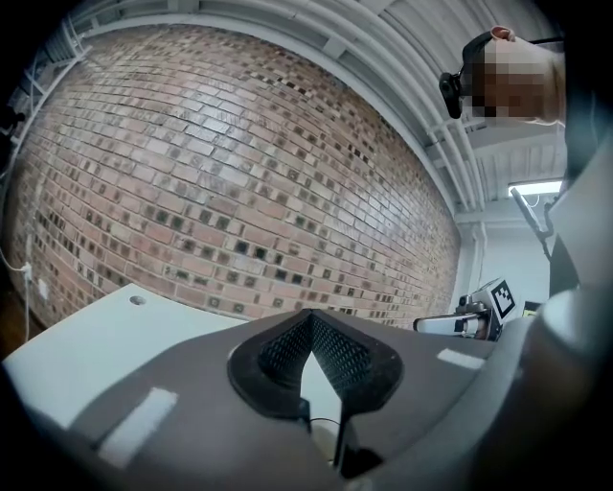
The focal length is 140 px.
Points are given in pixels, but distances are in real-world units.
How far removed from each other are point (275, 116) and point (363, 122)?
2.119 ft

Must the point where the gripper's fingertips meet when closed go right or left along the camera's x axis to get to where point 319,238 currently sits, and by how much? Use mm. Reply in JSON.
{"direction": "right", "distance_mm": 48}

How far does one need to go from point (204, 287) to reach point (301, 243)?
430mm

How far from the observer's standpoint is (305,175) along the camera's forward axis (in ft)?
2.053

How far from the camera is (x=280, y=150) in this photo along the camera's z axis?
571 mm

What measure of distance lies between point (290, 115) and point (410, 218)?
112.3 centimetres

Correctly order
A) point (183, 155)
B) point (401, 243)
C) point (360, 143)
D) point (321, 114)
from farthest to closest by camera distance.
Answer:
point (401, 243) > point (360, 143) > point (321, 114) > point (183, 155)

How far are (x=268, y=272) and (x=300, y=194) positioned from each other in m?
0.364

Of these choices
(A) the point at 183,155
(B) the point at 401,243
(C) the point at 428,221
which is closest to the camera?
(A) the point at 183,155

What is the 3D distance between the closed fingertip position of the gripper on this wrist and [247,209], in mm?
516

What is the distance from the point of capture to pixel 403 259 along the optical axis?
0.999 meters

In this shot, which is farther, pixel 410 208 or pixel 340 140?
pixel 410 208

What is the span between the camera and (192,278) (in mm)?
447

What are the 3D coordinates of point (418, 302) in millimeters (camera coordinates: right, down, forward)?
(1117, 603, 1191)

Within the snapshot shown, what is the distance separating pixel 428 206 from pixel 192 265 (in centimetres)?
191.7

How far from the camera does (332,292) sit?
0.713m

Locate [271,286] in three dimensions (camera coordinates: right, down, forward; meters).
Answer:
(-0.150, 0.181, 0.579)

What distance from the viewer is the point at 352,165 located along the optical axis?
29.54 inches

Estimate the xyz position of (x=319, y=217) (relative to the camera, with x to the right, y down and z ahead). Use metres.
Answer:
(0.056, -0.120, 0.664)

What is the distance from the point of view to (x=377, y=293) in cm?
87.5

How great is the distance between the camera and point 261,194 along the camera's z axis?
548 millimetres

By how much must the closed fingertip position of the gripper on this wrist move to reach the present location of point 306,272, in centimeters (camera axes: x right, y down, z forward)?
(-1.4, 8.2, 53.5)

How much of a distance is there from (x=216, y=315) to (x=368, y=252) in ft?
2.691

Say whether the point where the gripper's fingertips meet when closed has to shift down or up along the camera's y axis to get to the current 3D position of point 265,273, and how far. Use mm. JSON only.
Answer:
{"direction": "down", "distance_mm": 72}

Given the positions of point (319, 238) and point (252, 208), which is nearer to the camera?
point (252, 208)

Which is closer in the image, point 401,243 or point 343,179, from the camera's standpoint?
point 343,179

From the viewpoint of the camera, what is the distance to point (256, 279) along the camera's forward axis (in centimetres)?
55.1
